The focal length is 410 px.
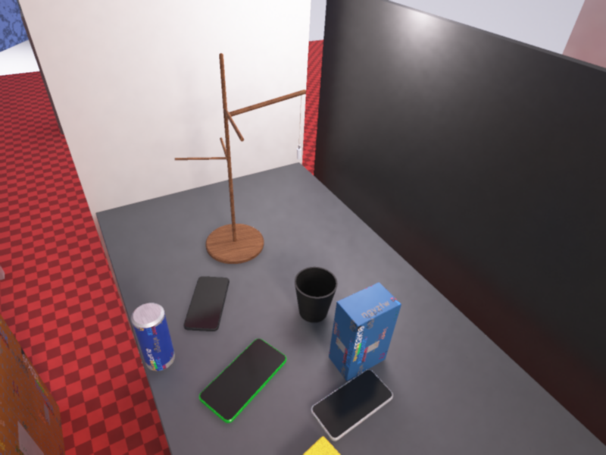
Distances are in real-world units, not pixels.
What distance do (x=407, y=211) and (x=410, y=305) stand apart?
0.900 feet

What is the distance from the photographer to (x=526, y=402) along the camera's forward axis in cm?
74.9

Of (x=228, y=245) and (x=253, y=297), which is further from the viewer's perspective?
(x=228, y=245)

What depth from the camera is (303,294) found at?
2.637 ft

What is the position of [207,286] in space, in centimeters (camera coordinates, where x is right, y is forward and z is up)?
(-21.1, 92.0, -13.0)

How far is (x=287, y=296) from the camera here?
3.015ft

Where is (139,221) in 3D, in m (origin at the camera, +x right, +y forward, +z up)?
(-0.434, 1.100, 0.017)

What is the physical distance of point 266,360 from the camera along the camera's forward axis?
781 mm

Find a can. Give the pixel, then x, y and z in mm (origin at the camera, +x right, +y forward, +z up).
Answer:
(153,336), at (-252, 697, -183)

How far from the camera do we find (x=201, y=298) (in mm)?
892

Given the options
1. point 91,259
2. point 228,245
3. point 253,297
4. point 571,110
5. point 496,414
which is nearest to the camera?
point 571,110

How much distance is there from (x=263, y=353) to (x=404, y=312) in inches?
12.52

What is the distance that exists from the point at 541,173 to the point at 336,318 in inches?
17.53

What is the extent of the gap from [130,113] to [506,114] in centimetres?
84.1

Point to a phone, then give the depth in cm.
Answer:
(207, 304), 87.9 cm

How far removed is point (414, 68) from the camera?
0.92 metres

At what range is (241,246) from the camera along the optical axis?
101.8 centimetres

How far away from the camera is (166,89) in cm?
102.9

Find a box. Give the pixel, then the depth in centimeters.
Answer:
(363, 330), 68.1 centimeters

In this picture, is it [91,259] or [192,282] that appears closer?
[192,282]
